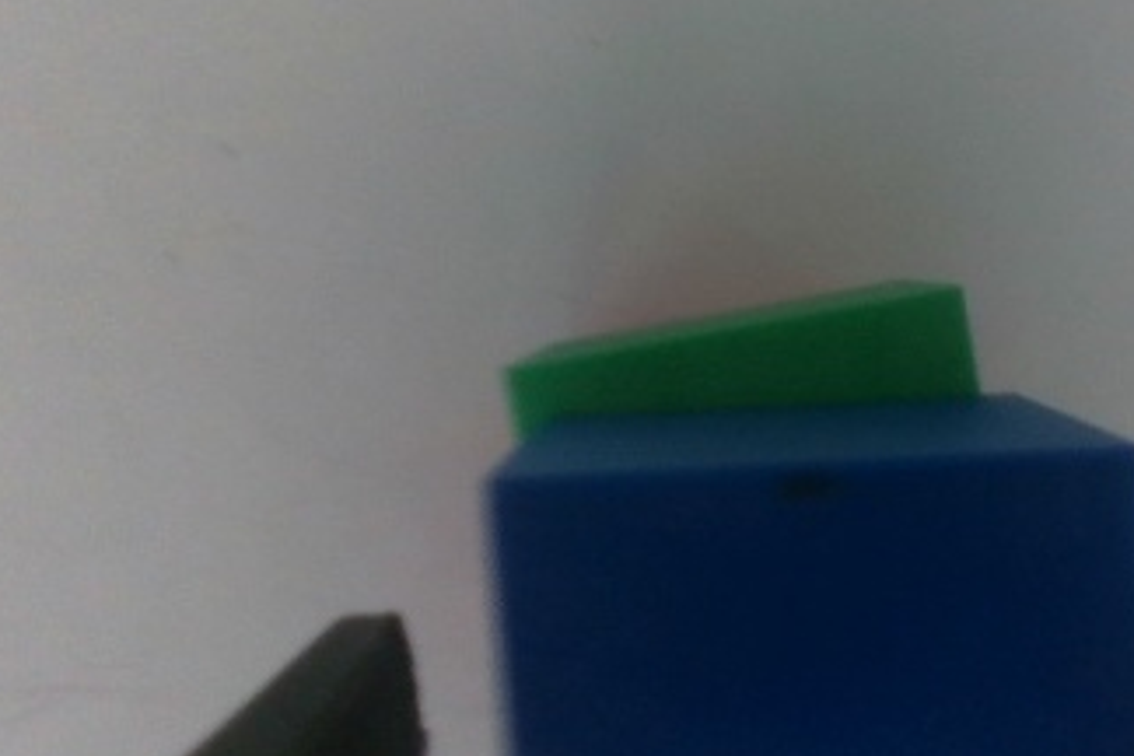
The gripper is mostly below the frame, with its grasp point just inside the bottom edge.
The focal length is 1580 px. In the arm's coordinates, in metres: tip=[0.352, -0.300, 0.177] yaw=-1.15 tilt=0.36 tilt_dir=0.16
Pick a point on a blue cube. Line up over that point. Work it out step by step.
Blue cube: pixel (827, 701)
Going straight down, the gripper lands at: (810, 728)
Offset right in the image ~ 0.001 m
Offset up in the image ~ 0.004 m
Image right, in the arm's axes = (cos(yaw), sin(yaw)) = (cos(-1.15), sin(-1.15)) = (0.408, -0.913)
Image up, in the arm's axes = (-sin(yaw), cos(yaw)) = (0.913, 0.408)
Move = offset right * image right + offset up * image up = 0.001 * (0.408, -0.913) + 0.004 * (0.913, 0.408) = (0.004, 0.001) m
Goal = tip + move = (0.352, -0.300) + (0.004, 0.001) = (0.356, -0.299) m
Distance to move = sqrt(0.004**2 + 0.001**2) = 0.004 m
Lined up to begin with (within 0.02 m)? 0.004 < 0.02, so yes
